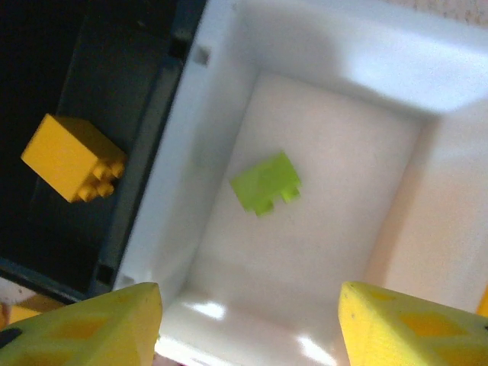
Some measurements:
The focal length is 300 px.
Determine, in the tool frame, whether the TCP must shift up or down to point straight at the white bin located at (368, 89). up
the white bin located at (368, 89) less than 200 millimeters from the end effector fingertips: yes
